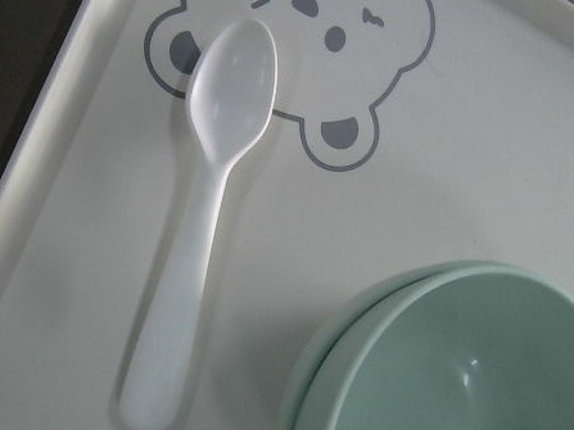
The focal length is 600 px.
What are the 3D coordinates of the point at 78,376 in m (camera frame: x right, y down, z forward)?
(-0.077, 0.060, 0.220)

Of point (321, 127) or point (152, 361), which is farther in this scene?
point (321, 127)

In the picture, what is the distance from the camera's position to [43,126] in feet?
0.696

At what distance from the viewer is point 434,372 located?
234 mm

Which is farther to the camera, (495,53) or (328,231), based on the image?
(495,53)

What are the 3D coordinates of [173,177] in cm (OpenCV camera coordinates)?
(-4.3, -1.4, 22.9)

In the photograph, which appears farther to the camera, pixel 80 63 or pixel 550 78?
pixel 550 78

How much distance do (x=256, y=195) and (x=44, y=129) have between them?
3.23 inches

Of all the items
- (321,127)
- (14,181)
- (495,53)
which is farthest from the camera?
(495,53)

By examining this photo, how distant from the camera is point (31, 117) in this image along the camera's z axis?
0.689 feet

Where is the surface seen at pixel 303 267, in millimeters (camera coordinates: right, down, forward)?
(7, 22, 244)

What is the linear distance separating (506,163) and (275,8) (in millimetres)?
123

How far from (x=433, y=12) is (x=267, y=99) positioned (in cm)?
8.7

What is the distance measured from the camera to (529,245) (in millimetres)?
274

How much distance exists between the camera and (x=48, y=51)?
0.219 metres

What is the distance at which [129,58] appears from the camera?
0.739 ft

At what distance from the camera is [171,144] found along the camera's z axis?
0.229 metres

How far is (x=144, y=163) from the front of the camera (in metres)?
0.227

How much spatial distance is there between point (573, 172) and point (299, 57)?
14.0cm

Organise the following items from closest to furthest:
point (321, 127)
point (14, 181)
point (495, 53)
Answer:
point (14, 181), point (321, 127), point (495, 53)

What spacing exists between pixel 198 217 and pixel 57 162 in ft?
0.180

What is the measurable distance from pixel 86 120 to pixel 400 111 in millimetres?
128

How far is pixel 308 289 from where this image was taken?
0.245 m
